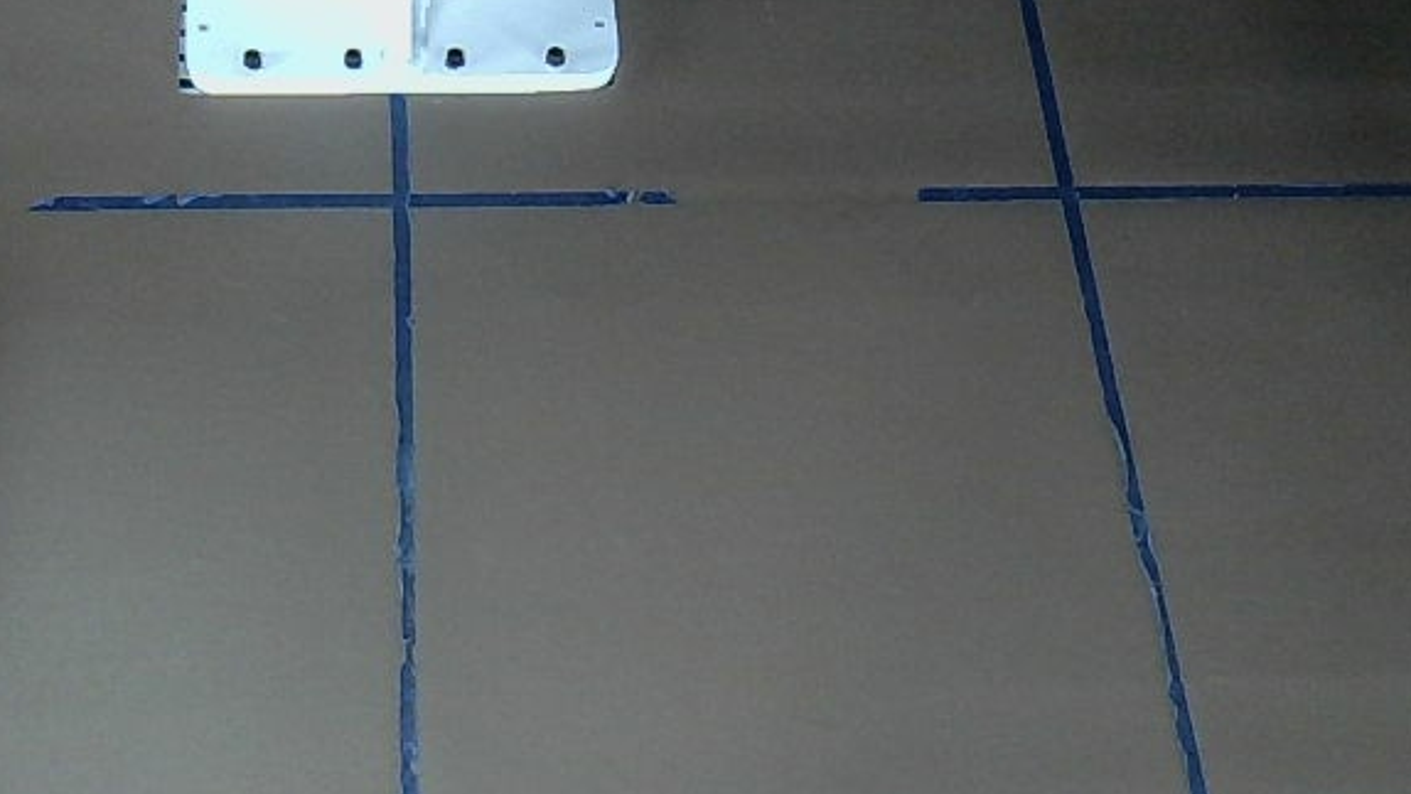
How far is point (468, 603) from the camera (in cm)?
88.8
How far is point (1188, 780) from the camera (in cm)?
87.2
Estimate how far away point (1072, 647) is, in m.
0.890
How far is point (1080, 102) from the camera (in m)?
1.052
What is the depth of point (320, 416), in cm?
93.1
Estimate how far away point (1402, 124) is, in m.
1.059
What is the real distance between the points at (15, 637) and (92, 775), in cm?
9.0
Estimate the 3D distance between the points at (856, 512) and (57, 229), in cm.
48.1
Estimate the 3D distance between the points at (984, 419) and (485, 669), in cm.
32.3
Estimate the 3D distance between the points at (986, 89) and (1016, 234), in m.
0.113
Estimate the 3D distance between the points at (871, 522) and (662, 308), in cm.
17.3
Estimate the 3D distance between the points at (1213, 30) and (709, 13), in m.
0.321
